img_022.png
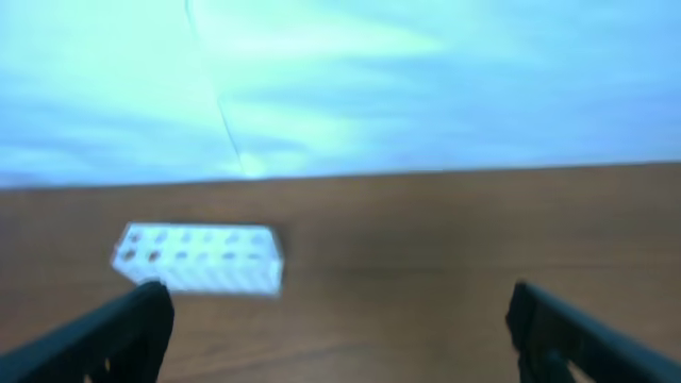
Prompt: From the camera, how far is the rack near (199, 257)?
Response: 39.7 centimetres

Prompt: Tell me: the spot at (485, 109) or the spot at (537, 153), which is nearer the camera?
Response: The spot at (485, 109)

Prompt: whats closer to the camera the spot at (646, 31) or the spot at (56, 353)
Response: The spot at (56, 353)

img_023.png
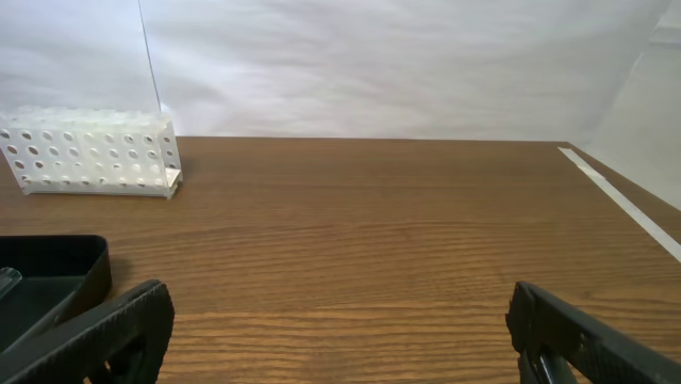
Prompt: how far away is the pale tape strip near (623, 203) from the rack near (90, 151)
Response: 72.5 centimetres

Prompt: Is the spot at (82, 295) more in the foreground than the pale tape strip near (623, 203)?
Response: Yes

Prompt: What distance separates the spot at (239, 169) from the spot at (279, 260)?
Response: 20.7 centimetres

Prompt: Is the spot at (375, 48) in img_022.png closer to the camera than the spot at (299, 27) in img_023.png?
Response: Yes

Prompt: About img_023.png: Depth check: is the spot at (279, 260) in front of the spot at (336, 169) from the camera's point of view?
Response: Yes

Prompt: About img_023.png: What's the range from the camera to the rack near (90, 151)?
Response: 40.8 centimetres

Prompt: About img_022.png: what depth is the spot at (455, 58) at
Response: 41.0 centimetres

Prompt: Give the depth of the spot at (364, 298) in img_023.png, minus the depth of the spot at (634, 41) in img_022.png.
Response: -7.4 centimetres

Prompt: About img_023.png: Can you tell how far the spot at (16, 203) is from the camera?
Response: 40.8 centimetres

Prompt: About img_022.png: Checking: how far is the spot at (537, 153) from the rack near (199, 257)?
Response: 52.0 centimetres

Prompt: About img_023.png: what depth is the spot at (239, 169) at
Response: 51.5 centimetres

